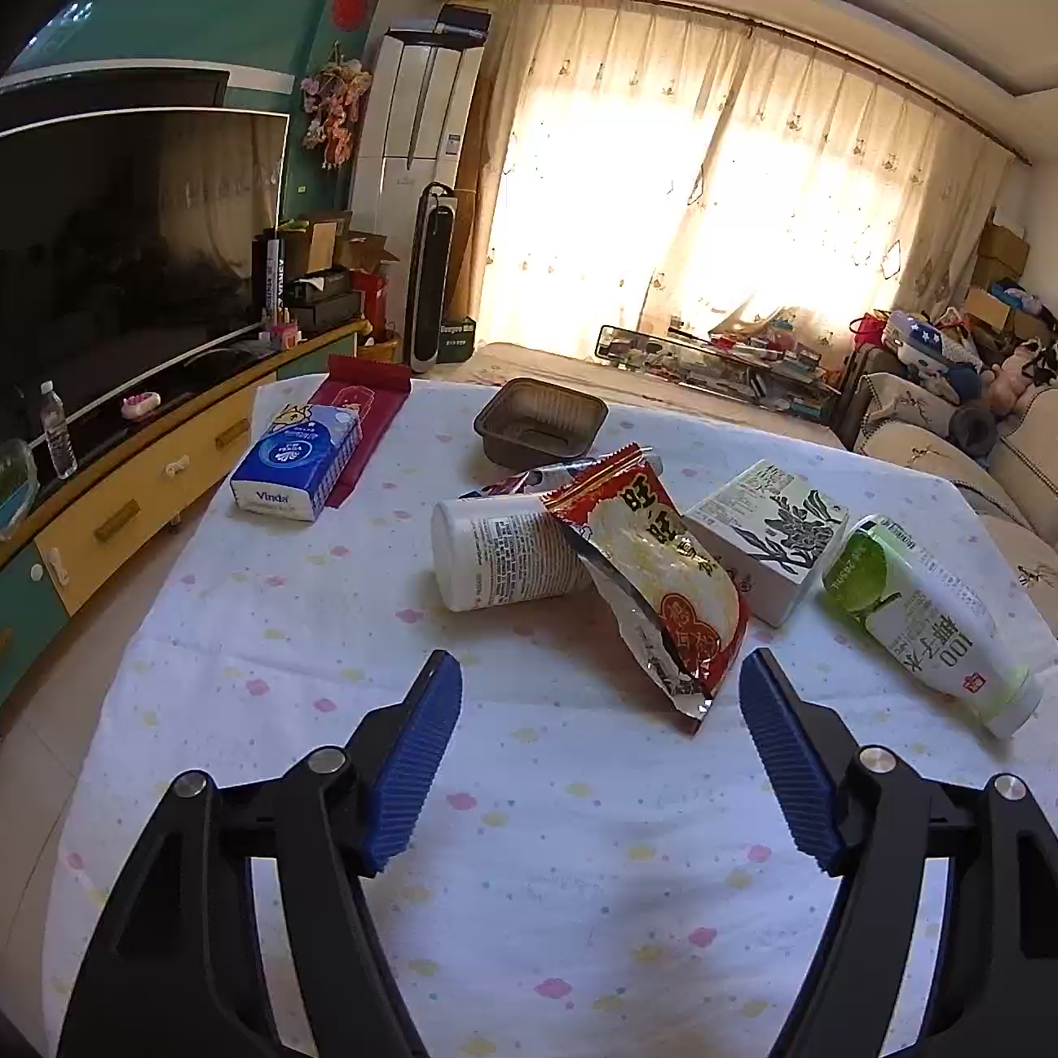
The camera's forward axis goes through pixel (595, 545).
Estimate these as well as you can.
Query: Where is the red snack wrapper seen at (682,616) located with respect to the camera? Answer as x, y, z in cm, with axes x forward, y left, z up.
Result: (20.0, -3.5, -3.2)
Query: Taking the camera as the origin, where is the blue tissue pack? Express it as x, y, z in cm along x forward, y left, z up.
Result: (22.7, 16.1, 3.4)
